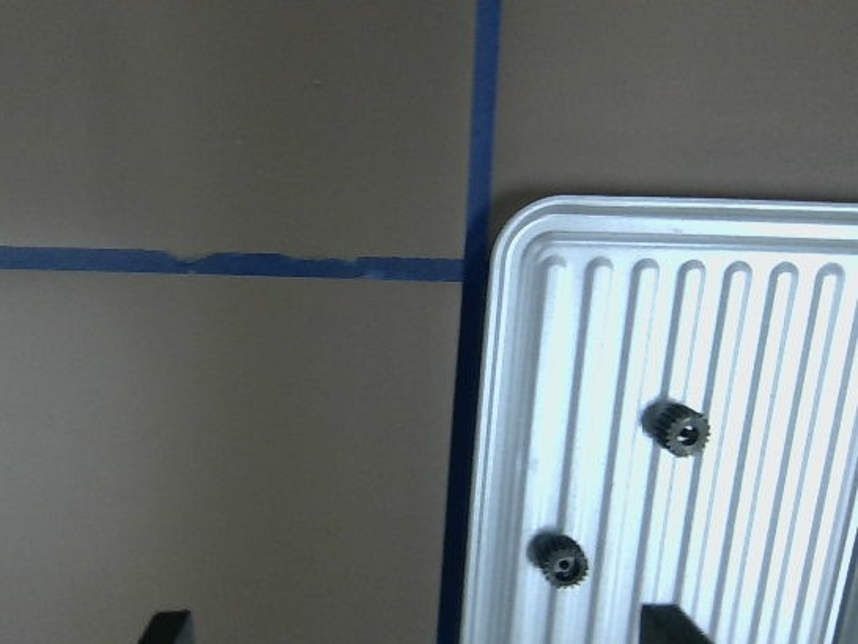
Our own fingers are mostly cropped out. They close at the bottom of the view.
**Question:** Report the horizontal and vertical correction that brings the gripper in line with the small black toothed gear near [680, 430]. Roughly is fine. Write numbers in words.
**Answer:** right by one hundred thirty-four millimetres, up by seven millimetres

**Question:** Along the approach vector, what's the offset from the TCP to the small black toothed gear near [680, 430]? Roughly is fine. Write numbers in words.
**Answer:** one hundred seventy-three millimetres

